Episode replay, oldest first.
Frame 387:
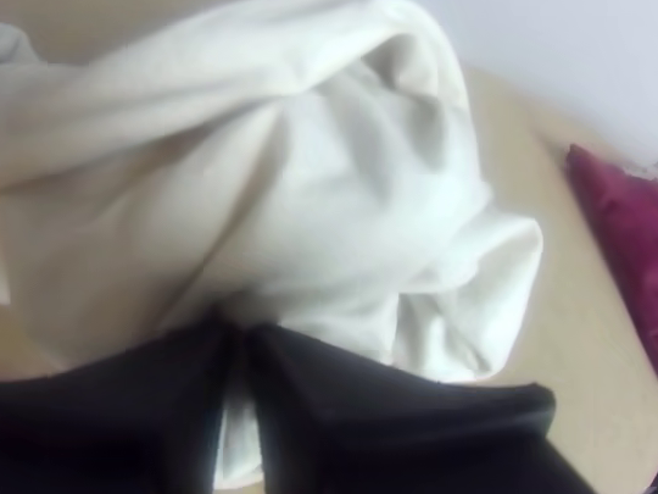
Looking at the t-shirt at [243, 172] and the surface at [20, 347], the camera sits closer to the t-shirt at [243, 172].
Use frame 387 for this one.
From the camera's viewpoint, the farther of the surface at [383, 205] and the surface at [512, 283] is the surface at [512, 283].
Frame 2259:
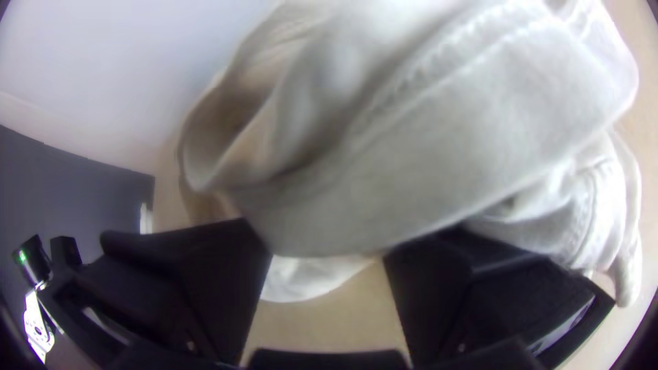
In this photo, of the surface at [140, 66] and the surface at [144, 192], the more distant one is the surface at [144, 192].
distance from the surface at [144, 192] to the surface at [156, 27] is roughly 134 cm
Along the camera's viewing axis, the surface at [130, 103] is 49 cm out.
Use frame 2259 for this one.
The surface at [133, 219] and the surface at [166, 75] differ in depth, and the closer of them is the surface at [166, 75].
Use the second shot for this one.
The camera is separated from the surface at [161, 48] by 35 cm.
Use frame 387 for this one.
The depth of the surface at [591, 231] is 27 cm.
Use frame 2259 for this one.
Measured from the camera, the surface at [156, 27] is 30 cm away.
